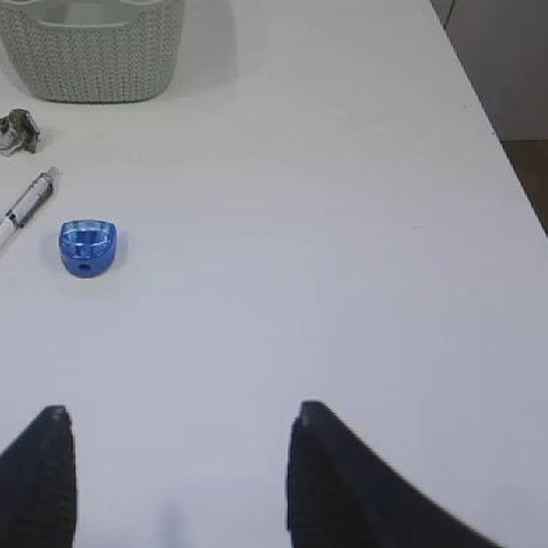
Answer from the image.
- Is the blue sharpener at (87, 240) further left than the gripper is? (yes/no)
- Yes.
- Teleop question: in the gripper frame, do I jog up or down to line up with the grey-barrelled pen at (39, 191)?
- Down.
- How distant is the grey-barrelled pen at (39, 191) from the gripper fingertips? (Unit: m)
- 0.369 meters.
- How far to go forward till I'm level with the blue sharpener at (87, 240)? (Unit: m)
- 0.303 meters.
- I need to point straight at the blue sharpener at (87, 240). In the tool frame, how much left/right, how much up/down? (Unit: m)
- Left 0.055 meters, down 0.074 meters.
